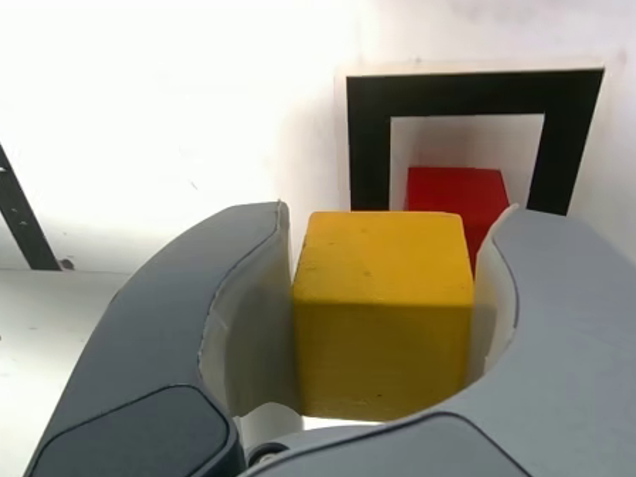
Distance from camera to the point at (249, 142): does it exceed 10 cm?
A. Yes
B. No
A. Yes
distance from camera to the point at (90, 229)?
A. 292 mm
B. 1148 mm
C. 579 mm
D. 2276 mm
A. 292 mm
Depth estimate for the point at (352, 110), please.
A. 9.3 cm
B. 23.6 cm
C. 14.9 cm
B. 23.6 cm
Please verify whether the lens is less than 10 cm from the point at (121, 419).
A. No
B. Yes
B. Yes
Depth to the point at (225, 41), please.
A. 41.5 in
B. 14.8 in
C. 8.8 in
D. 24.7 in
C. 8.8 in
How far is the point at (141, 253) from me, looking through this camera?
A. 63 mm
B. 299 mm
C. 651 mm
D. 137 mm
B. 299 mm
